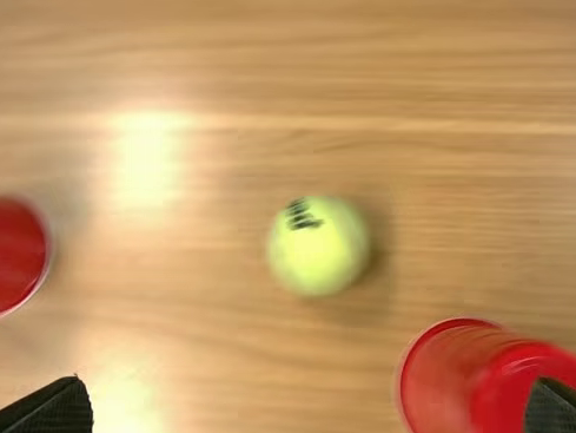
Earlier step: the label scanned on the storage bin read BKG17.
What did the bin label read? The bin label read BKG17.
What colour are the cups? The cups are red.
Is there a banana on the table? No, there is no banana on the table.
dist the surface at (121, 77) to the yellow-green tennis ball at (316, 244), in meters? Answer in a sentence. Measured in 3D, the distance from the surface at (121, 77) to the yellow-green tennis ball at (316, 244) is 0.233 m.
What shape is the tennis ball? Round, like a sphere.
